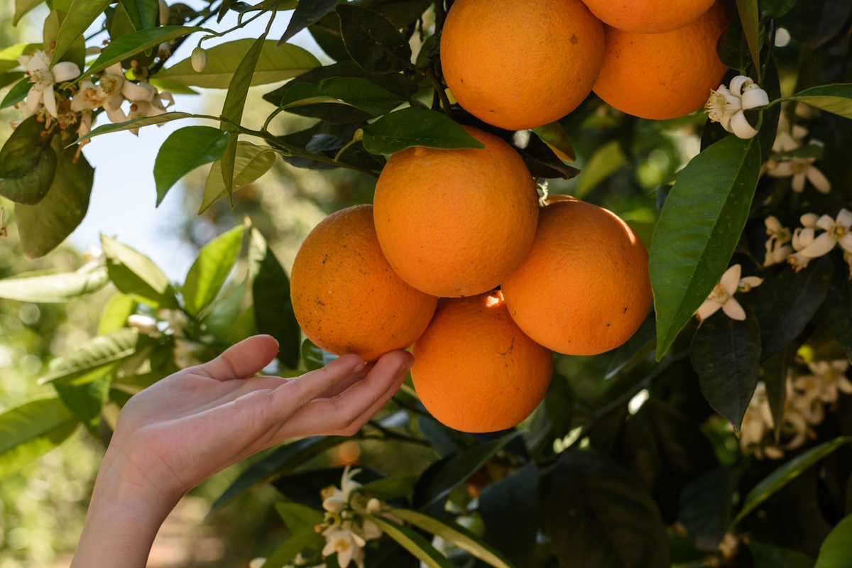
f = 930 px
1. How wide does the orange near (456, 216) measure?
0.076 m
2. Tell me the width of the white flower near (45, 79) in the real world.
0.032 m
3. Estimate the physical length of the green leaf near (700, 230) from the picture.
0.106 m
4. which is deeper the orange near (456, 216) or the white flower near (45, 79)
the white flower
